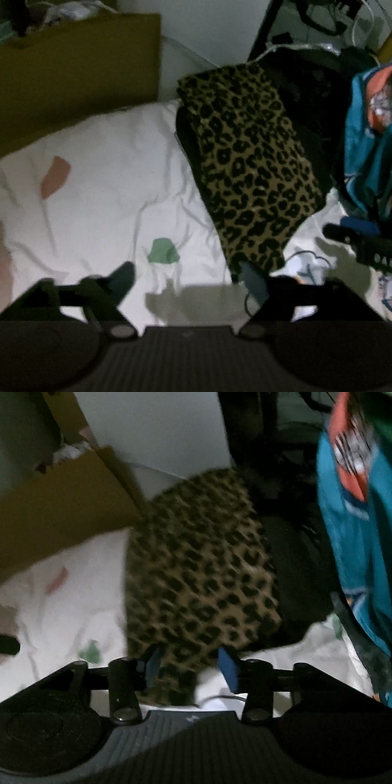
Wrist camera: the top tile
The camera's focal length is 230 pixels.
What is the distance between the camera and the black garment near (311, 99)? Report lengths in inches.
14.8 in.
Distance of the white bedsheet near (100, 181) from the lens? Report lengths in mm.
338 mm.
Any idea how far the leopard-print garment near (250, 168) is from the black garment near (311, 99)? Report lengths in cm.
23.1 cm.
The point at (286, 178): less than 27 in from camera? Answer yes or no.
Yes.
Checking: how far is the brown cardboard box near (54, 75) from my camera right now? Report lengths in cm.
27.5 cm.
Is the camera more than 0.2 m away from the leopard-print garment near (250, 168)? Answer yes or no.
Yes.
